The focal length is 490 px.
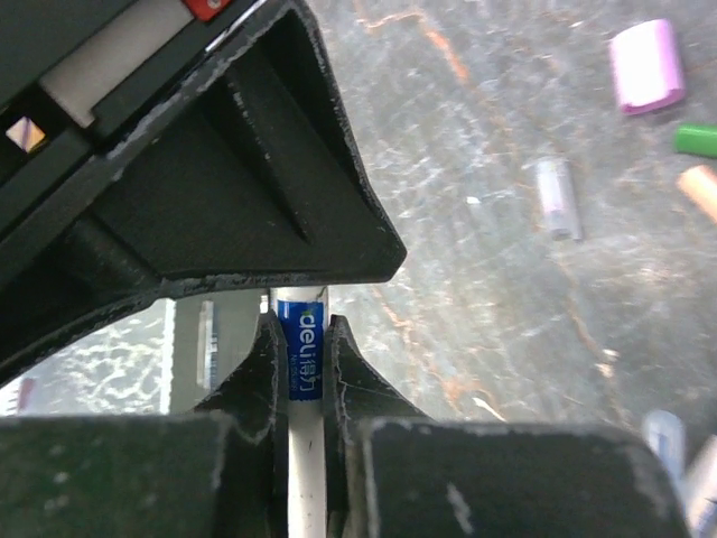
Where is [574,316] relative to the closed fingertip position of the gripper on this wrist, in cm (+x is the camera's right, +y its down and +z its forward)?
(11.6, 0.5, 8.8)

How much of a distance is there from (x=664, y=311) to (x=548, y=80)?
135mm

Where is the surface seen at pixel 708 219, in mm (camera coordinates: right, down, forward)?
(146, -21, 215)

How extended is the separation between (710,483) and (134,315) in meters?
0.447

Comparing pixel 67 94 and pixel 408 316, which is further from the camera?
pixel 408 316

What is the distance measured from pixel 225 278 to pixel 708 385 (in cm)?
20.0

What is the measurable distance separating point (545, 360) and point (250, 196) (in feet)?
0.610

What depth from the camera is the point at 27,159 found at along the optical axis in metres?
0.068

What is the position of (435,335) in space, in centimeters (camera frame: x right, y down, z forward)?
(4.2, 3.7, 27.6)

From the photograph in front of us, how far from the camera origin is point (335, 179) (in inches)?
4.81

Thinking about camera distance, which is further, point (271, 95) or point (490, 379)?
point (490, 379)

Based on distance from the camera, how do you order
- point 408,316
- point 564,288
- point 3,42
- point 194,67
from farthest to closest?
point 408,316 → point 564,288 → point 194,67 → point 3,42

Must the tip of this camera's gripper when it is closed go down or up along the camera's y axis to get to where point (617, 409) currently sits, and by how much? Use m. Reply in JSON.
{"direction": "down", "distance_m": 0.044}

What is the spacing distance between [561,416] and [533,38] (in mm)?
204

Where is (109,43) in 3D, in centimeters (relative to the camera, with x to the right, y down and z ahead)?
(-3.8, -3.5, 7.1)

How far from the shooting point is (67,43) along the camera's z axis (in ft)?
0.210

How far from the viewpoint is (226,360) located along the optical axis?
37.1cm

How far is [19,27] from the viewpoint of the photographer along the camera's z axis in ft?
0.197

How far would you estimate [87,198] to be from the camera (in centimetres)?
7.1

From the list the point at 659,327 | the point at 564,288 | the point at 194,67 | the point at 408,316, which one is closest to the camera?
the point at 194,67

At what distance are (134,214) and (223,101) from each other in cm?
2.7

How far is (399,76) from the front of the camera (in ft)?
1.098

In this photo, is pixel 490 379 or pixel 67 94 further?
pixel 490 379

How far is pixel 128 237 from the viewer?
82mm

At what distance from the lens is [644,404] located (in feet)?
0.699

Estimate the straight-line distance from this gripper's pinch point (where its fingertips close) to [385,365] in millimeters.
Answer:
150

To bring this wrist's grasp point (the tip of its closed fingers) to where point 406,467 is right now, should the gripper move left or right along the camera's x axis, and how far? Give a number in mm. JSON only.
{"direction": "right", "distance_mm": 18}
